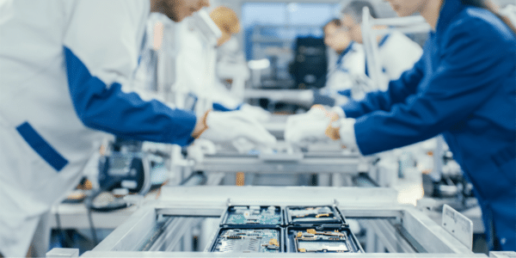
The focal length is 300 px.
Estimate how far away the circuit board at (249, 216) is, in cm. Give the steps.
Opposite edges: (224, 215), (283, 216)
Actual span ≈ 15.8 cm
Span in pixels = sqrt((283 - 224)^2 + (216 - 215)^2) = 59 px
Depth = focal length * actual span / span in pixels = 300 * 15.8 / 59 = 80.3 cm
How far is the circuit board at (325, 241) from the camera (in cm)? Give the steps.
Opposite edges: (288, 240), (354, 240)
Actual span ≈ 14.5 cm
Span in pixels = 354 - 288 = 66 px
Depth = focal length * actual span / span in pixels = 300 * 14.5 / 66 = 65.9 cm
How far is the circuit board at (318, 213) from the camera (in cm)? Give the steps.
Opposite edges: (286, 215), (341, 214)
Actual span ≈ 14.3 cm
Span in pixels = sqrt((341 - 286)^2 + (215 - 214)^2) = 55 px
Depth = focal length * actual span / span in pixels = 300 * 14.3 / 55 = 78.0 cm
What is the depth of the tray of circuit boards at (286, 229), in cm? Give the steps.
Opposite edges: (208, 249), (362, 249)
Actual span ≈ 36.3 cm
Span in pixels = 362 - 208 = 154 px
Depth = focal length * actual span / span in pixels = 300 * 36.3 / 154 = 70.7 cm
